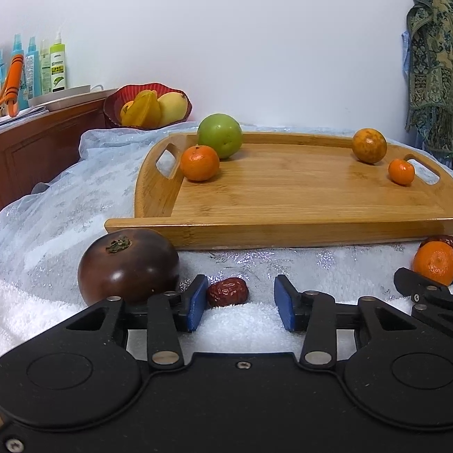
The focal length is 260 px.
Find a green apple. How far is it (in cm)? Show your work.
Pixel: (220, 132)
Edges: (201, 122), (240, 147)
Size in pixels = √((240 - 201)² + (147 - 122)²) = 46 px
Physical size ≈ 5.8 cm
Depth = focal length × physical size / size in pixels = 260 × 5.8 / 46 = 32.8 cm
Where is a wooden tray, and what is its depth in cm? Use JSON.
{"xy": [290, 189], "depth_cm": 26.3}
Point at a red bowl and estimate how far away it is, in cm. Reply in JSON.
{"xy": [127, 93], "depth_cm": 58.9}
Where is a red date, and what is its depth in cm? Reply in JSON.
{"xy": [230, 291], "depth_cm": 13.3}
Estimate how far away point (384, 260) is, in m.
0.188
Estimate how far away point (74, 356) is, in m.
0.052
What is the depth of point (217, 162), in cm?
27.0
